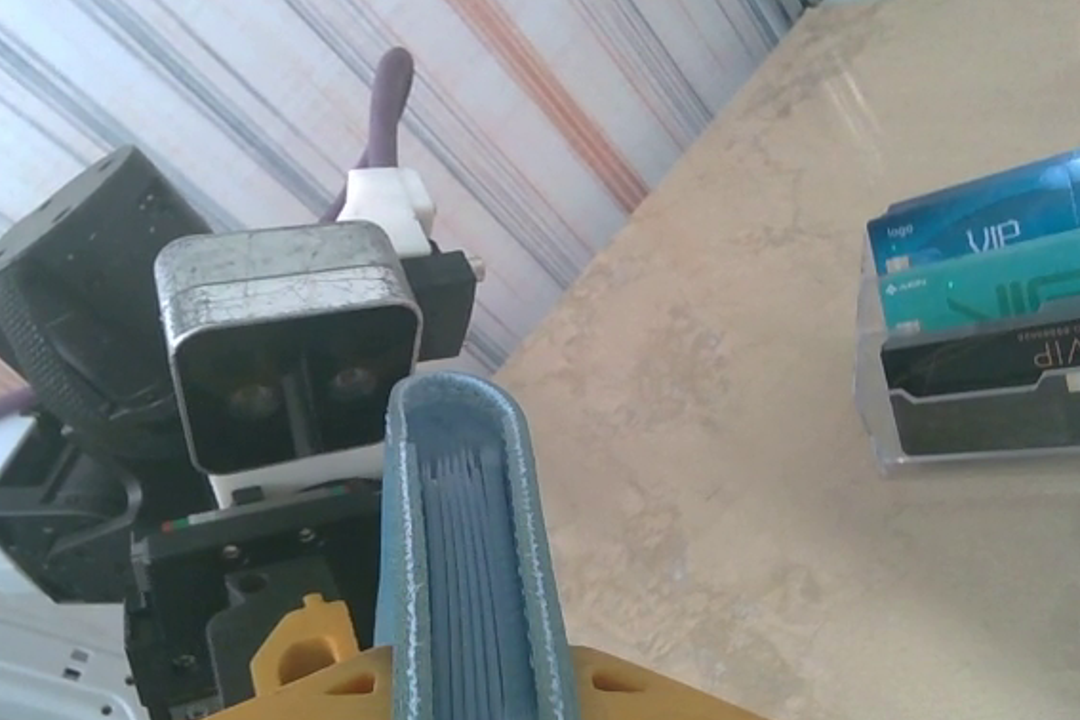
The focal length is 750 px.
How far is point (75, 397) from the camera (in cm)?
20.5
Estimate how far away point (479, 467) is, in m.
0.088
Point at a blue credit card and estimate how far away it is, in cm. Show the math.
Pixel: (1037, 199)
Edge pixels: (978, 180), (995, 248)
Span in the image = sqrt((995 - 978)^2 + (248 - 180)^2) = 70 px
Real span: about 3.4 cm
Depth = focal length * real span / span in the image = 750 * 3.4 / 70 = 36.4 cm
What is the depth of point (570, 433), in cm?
58.9
